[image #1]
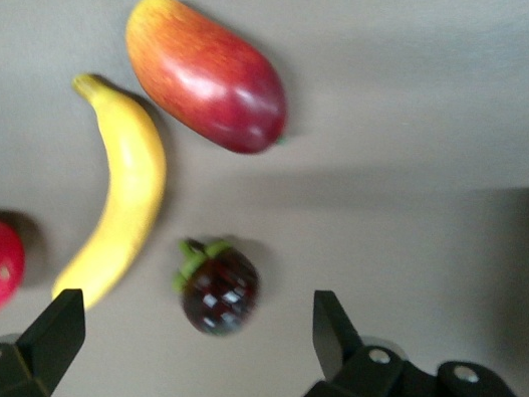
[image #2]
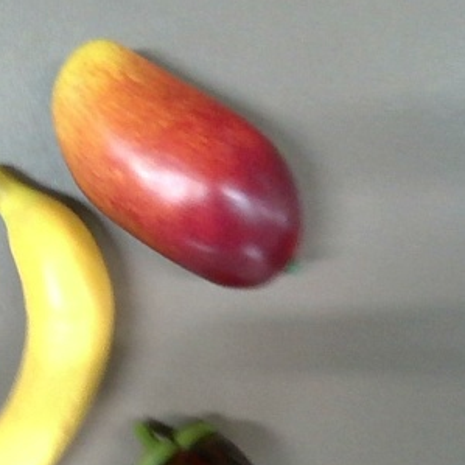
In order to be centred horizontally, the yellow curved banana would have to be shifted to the right.
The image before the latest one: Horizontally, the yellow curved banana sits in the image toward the left.
